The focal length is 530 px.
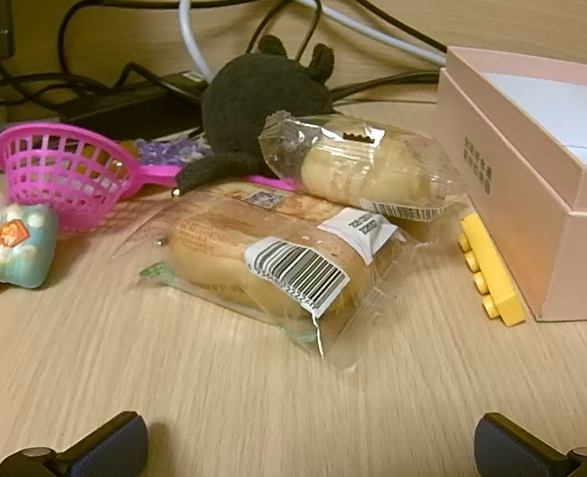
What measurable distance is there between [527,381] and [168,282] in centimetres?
14.8

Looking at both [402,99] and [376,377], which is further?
[402,99]

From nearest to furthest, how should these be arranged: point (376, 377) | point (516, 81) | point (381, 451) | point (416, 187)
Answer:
point (381, 451) → point (376, 377) → point (416, 187) → point (516, 81)

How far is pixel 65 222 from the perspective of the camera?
0.794ft

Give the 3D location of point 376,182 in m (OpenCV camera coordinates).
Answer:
(0.032, -0.022, 0.206)

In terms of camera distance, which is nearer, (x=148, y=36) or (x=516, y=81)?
(x=516, y=81)

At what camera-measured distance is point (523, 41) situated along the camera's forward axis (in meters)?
0.401

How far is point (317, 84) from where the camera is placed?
28.3cm

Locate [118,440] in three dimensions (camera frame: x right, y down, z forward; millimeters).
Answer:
(-44, 49, 121)

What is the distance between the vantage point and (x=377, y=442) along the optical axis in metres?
0.154

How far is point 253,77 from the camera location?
0.279 meters

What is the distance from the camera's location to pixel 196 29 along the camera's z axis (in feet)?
1.328

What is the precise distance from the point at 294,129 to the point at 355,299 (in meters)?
0.073

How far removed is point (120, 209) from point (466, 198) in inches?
7.48

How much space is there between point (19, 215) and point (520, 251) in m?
0.221

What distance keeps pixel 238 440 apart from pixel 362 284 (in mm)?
68

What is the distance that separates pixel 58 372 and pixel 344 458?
0.358 feet

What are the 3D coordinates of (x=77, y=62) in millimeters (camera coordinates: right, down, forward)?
(-182, -154, 412)

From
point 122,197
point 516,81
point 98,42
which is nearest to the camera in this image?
point 122,197

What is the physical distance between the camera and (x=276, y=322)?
193 mm

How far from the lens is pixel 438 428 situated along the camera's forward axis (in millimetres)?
158

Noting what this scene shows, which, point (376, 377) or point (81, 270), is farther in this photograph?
point (81, 270)

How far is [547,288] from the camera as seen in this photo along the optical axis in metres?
0.191
